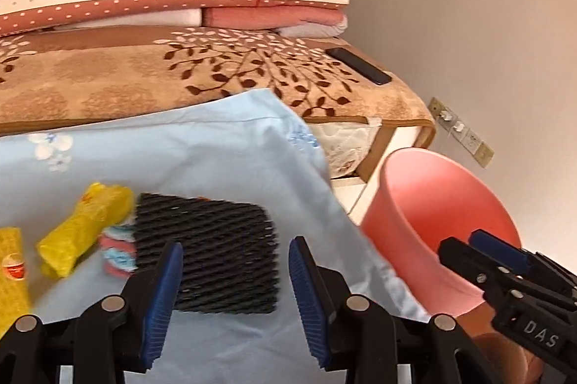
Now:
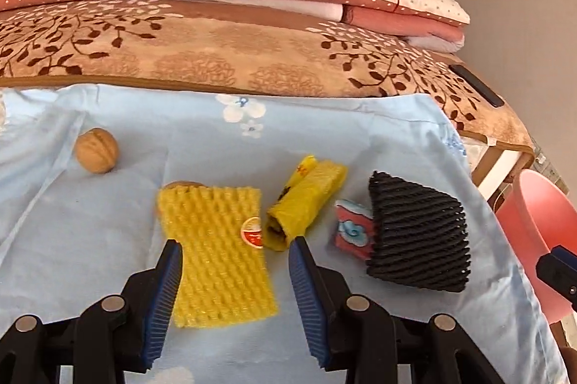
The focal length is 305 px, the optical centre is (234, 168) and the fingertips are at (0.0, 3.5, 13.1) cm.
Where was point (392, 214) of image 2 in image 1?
[150, 238]
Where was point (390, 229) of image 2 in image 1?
[146, 255]
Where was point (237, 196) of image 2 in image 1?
[1, 236]
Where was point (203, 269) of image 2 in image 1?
out of view
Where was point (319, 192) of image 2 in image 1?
[88, 221]
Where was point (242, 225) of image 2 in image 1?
[3, 261]
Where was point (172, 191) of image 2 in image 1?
out of view
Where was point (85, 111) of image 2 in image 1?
out of view
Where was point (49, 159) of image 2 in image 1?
out of view
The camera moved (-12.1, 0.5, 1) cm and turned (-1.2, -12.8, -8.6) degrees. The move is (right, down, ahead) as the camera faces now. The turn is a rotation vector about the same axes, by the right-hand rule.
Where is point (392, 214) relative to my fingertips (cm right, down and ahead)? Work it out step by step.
Same point in image 1: (150, 238)
Lens distortion: too large to triangulate
Estimated depth: about 18.1 cm
Right of the camera: about 10.4 cm
Down from the camera: about 3.0 cm
From the fingertips = (right, down, depth) - fingertips = (10.4, 3.0, 18.1) - (0.0, 3.5, 13.1) = (10.4, -0.5, 5.0) cm
Between the fingers? no
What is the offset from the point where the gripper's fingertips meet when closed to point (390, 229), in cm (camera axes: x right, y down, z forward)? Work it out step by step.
Same point in image 1: (146, 255)
Lens distortion: too large to triangulate
Estimated depth: about 17.4 cm
Right of the camera: about 10.0 cm
Down from the camera: about 3.9 cm
From the fingertips = (right, down, depth) - fingertips = (10.0, 3.9, 17.4) - (0.0, 3.5, 13.1) = (10.0, 0.4, 4.3) cm
Between the fingers? no
